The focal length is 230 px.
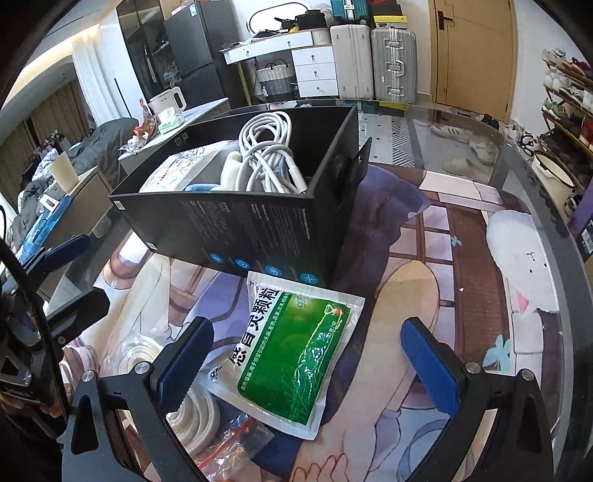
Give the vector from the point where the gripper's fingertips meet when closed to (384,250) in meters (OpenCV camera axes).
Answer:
(0.051, -0.041, 0.021)

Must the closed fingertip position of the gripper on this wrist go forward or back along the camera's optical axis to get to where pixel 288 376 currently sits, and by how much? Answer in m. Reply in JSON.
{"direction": "back", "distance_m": 0.028}

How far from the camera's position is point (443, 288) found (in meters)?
0.13

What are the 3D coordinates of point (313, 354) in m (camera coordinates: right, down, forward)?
(0.003, 0.049, 0.107)

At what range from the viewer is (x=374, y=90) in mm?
1423

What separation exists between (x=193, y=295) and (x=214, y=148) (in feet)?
0.39

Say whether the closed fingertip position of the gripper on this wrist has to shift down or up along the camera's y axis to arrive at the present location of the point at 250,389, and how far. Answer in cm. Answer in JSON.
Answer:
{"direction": "down", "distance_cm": 2.9}

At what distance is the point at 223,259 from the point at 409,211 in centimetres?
14.5

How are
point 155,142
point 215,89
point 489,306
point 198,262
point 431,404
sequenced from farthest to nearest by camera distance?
point 215,89, point 155,142, point 198,262, point 489,306, point 431,404

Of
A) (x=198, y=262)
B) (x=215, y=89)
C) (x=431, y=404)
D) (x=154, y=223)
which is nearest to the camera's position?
(x=431, y=404)

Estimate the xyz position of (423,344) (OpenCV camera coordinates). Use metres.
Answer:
(0.049, 0.037, 0.082)

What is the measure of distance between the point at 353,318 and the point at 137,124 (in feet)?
7.13

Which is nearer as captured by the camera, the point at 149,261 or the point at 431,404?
the point at 431,404

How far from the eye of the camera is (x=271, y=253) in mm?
115

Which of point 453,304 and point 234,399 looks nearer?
point 234,399

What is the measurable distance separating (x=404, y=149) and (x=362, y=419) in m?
0.29

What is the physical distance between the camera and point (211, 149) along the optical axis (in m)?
0.16

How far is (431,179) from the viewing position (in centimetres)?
19.3

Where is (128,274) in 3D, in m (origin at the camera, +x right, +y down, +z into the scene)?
(-0.178, 0.017, 0.174)

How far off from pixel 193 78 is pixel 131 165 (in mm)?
1432

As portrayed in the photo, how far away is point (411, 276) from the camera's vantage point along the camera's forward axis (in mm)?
136

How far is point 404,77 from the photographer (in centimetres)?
120.3

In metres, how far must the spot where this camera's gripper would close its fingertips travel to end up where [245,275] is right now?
0.05

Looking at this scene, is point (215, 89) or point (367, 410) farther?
point (215, 89)

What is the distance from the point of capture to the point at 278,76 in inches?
60.89

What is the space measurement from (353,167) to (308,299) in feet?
0.28

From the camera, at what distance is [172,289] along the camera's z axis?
15.6cm
